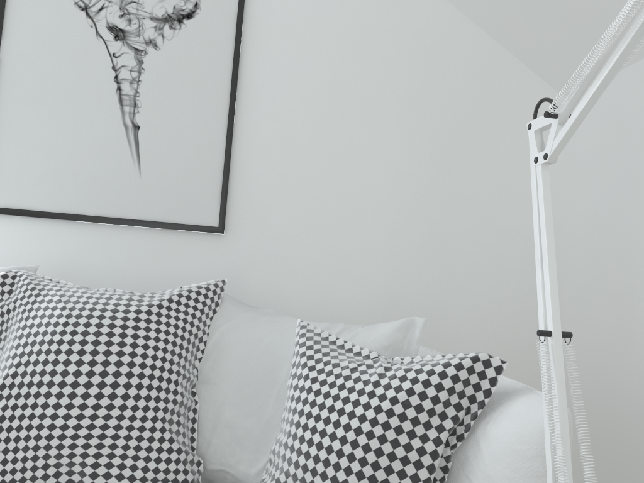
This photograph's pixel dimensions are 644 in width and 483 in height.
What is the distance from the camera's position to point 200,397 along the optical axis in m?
1.25

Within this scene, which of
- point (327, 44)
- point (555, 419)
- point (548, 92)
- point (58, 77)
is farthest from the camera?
point (548, 92)

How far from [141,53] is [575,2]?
1291mm

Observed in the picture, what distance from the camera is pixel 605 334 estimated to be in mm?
1669

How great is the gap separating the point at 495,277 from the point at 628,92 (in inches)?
27.3

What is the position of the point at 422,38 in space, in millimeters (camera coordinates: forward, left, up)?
(1900, -344, 691)

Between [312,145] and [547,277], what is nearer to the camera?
[547,277]

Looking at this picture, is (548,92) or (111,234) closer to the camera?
(111,234)

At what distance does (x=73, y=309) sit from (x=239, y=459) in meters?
0.48

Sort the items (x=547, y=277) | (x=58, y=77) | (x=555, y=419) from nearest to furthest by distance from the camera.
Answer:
(x=555, y=419) → (x=547, y=277) → (x=58, y=77)

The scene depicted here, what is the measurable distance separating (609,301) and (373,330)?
0.86m

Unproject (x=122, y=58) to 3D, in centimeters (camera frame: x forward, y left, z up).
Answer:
(172, 61, 56)

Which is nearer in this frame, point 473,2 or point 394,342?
point 394,342

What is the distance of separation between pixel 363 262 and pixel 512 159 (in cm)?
64

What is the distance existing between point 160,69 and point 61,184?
461 mm

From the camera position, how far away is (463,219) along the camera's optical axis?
6.19 feet

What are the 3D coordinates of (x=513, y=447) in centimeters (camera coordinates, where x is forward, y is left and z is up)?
(81, -28, -30)

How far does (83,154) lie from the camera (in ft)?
5.52

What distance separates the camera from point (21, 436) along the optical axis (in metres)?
1.05

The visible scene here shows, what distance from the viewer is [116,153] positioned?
5.57ft

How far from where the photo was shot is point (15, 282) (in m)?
1.31

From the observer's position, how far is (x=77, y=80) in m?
1.69

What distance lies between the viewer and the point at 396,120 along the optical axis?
1868 mm
